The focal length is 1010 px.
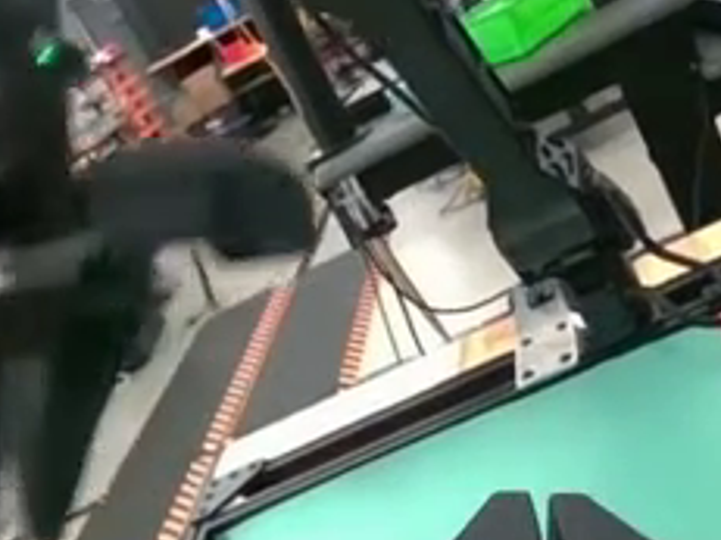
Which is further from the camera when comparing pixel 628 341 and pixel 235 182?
pixel 628 341

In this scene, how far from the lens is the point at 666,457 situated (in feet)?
2.005

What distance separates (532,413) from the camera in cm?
74.4

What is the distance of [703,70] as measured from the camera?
38.83 inches

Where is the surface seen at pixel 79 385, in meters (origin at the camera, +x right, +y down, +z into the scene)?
(-0.077, 0.033, 0.287)

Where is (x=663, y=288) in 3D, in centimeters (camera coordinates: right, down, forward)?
(22.9, 1.4, 74.8)

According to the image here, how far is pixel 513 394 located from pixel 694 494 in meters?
0.224

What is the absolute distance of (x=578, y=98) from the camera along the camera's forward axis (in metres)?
1.019

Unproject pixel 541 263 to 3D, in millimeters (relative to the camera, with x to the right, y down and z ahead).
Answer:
(126, -4, 694)

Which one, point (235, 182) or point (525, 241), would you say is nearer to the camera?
point (235, 182)

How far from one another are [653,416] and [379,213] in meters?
0.551

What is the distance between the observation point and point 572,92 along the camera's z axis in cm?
101.8

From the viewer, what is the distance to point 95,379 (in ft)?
0.948

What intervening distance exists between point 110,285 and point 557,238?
0.445 meters

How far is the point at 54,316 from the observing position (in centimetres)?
28.1

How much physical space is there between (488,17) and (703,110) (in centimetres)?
23.5

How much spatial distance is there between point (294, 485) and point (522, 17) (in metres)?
0.525

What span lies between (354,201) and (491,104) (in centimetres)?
53.0

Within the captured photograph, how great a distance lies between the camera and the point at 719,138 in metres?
1.005

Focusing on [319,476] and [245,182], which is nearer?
[245,182]

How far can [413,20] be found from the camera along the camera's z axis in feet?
1.863
